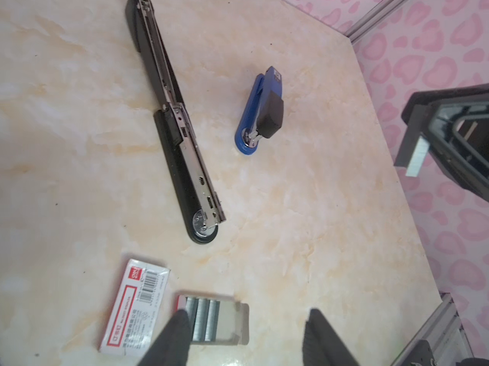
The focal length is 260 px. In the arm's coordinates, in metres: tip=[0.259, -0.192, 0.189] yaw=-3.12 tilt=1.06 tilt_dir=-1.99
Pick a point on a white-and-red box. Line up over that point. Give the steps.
White-and-red box: pixel (129, 332)
Where the gripper would land: (122, 315)
Gap right in the picture ≈ 0.008 m
Gap up in the picture ≈ -0.012 m
Picture right, in the arm's axes = (cos(yaw), sin(yaw)) = (cos(-3.12), sin(-3.12)) = (-1.000, -0.022)
Picture up, in the arm's axes = (-sin(yaw), cos(yaw)) = (0.022, -1.000)
Move = gap right × picture right + gap up × picture up = 0.008 × (-1.000, -0.022) + (-0.012) × (0.022, -1.000) = (-0.008, 0.012) m
New position = tip + move = (0.259, -0.192) + (-0.008, 0.012) = (0.251, -0.180) m
Distance to move = √((-0.008)² + 0.012²) = 0.014 m
Lined up before the move (within 0.02 m)? 0.014 < 0.02, so yes
